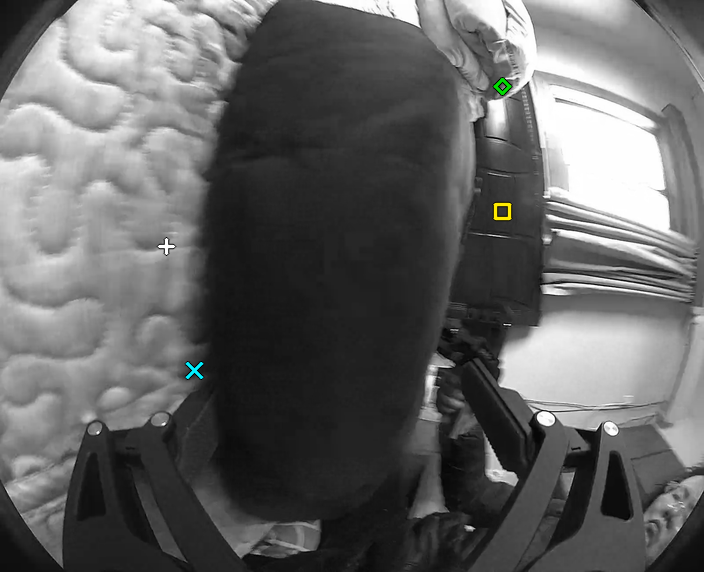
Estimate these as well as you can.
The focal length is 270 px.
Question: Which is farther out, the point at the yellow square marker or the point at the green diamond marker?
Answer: The point at the yellow square marker

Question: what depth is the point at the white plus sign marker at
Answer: About 109 mm

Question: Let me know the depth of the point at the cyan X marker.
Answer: About 134 mm

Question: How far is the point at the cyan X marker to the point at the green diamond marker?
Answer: About 1384 mm

